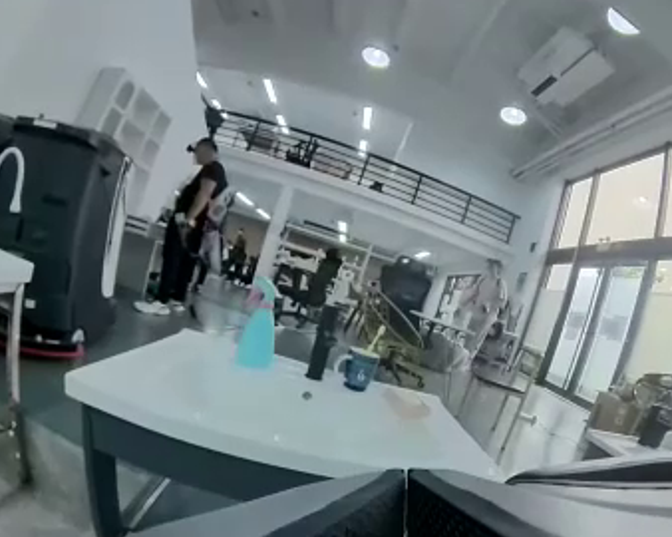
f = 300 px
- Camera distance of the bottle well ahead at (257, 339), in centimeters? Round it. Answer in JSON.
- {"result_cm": 66}
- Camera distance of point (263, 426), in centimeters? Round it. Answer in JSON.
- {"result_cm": 40}
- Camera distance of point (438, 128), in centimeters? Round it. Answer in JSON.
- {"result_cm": 620}
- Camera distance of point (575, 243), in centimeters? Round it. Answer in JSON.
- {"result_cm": 452}
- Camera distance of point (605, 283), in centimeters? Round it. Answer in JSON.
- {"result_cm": 356}
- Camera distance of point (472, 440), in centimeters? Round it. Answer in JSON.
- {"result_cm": 50}
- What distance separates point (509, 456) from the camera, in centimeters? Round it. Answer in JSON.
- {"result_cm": 142}
